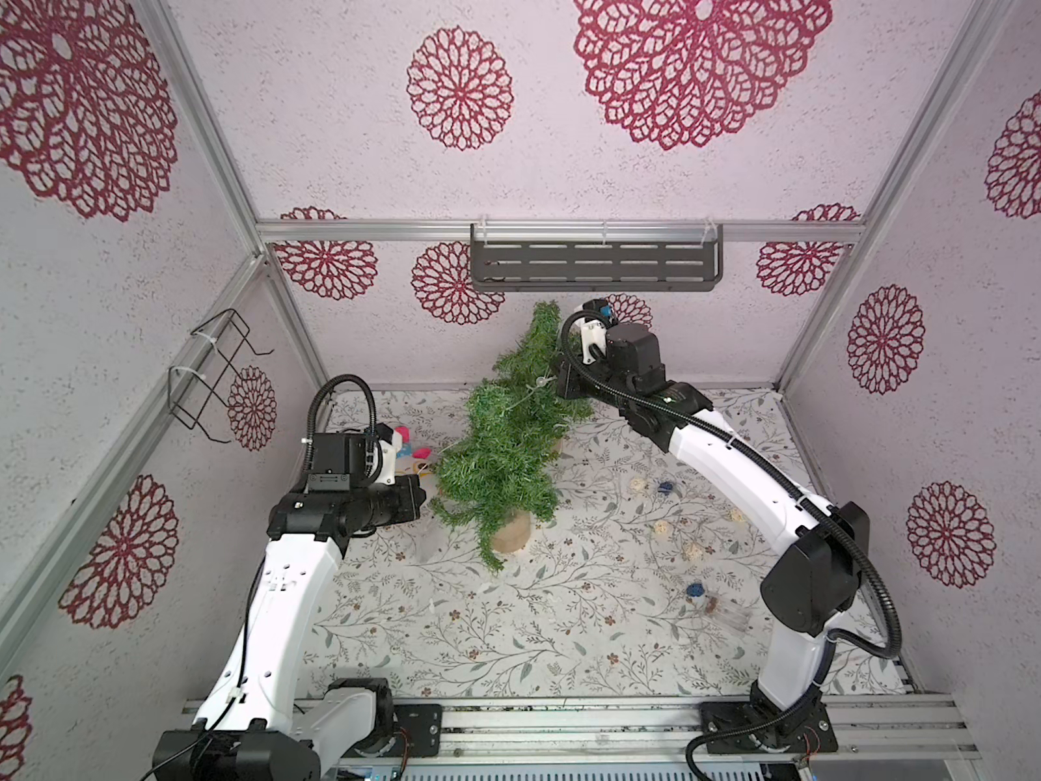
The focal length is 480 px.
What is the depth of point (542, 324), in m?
0.832
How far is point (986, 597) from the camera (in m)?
0.732
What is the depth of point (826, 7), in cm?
70.9
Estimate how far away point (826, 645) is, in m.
0.559
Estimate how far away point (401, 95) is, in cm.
78.4
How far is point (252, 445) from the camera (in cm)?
97.3
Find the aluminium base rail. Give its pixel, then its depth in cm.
(643, 732), 76.7 cm
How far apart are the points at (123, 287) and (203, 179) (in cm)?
29.4
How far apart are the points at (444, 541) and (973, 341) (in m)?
0.954
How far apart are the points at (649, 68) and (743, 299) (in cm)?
52.6
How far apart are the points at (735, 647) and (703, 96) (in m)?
0.926
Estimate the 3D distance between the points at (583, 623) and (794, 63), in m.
0.977
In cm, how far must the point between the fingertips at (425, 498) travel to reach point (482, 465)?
11.8
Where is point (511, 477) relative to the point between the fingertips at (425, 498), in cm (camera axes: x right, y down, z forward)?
14.3, -4.0, -5.6
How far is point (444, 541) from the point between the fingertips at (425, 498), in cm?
21.0
